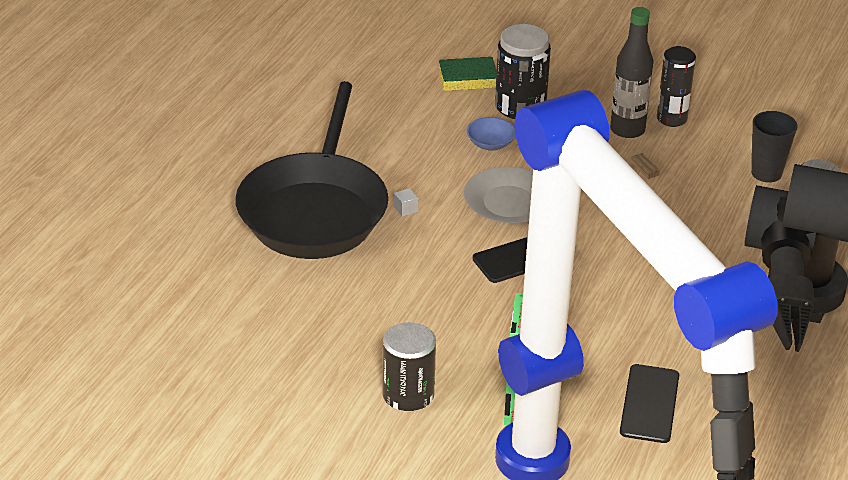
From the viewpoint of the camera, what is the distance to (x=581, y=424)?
8.733 feet

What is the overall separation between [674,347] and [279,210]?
67.1 centimetres

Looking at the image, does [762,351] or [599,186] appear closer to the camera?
[599,186]

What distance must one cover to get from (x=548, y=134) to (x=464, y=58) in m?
1.146

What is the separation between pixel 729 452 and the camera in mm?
2078

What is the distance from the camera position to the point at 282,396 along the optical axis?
2693mm

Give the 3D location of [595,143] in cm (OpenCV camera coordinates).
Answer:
(19.9, -11.2, 219.7)

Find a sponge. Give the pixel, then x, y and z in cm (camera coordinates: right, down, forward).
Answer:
[467,73], at (7.5, -28.9, 328.8)

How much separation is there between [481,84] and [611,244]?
463 millimetres

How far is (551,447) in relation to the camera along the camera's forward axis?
8.404 ft

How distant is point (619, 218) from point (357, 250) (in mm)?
857

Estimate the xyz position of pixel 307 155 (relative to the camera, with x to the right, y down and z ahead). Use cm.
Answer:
(-18.8, -13.7, 306.6)

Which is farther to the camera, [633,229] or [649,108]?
[649,108]

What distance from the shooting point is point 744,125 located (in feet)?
10.598

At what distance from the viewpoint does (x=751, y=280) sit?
6.803ft

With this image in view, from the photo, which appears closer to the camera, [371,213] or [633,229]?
[633,229]

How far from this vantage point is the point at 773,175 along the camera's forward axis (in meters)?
3.096

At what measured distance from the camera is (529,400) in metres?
2.495

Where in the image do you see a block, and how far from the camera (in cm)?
[405,202], 300.1 cm
